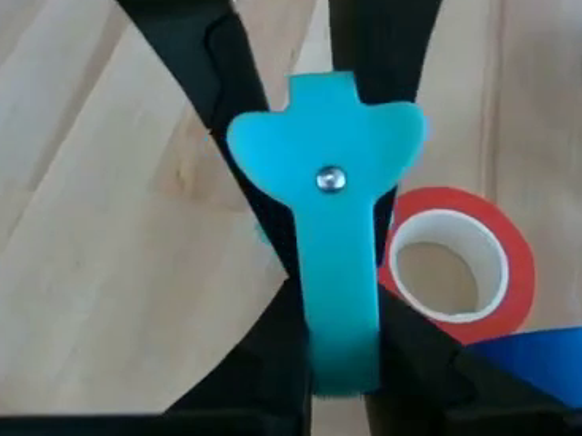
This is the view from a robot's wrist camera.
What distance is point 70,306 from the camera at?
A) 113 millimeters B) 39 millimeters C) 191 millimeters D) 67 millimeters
C) 191 millimeters
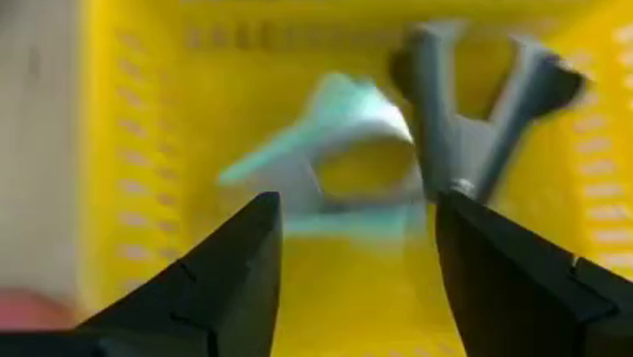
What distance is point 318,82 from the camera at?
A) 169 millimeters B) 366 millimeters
A) 169 millimeters
